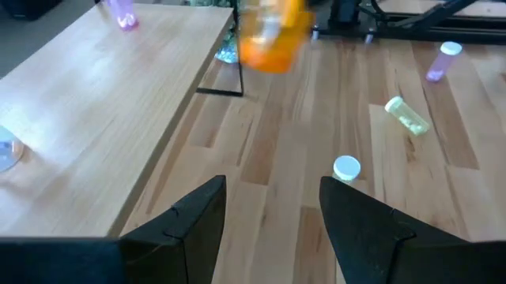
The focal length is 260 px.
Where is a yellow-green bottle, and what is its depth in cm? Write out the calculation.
Position in the image: (412, 121)
Edge pixels: (390, 100), (423, 132)
Apparent size = sqrt((423 - 390)**2 + (132 - 100)**2) = 46 px
Actual size ~ 6.5 cm
Distance = focal length * actual size / apparent size = 260 * 6.5 / 46 = 36.7 cm
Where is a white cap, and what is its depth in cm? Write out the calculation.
Position in the image: (346, 165)
Edge pixels: (334, 168), (360, 168)
Apparent size = 360 - 334 = 26 px
Actual size ~ 2.7 cm
Distance = focal length * actual size / apparent size = 260 * 2.7 / 26 = 27.0 cm
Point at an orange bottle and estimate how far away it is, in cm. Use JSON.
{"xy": [277, 20], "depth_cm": 12.4}
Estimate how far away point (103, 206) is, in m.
0.165
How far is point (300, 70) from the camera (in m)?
0.474
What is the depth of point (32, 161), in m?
0.191
